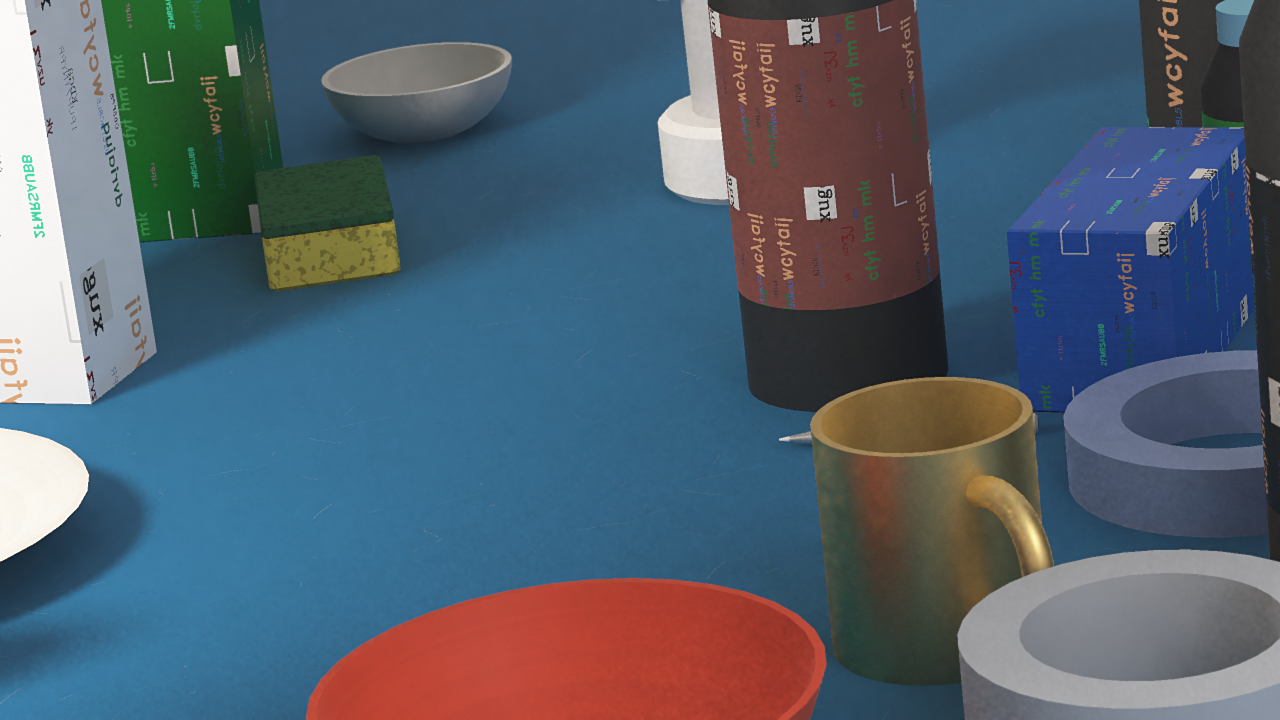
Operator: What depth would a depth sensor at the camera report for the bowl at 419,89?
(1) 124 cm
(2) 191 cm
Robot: 2
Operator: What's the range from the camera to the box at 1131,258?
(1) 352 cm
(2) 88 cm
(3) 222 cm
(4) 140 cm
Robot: 4
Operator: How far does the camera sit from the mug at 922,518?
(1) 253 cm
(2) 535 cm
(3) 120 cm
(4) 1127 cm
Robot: 3
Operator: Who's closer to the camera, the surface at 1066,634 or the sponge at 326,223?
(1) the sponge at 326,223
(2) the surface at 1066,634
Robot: 2
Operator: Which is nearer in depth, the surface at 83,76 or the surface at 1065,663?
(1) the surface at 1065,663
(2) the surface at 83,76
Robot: 1
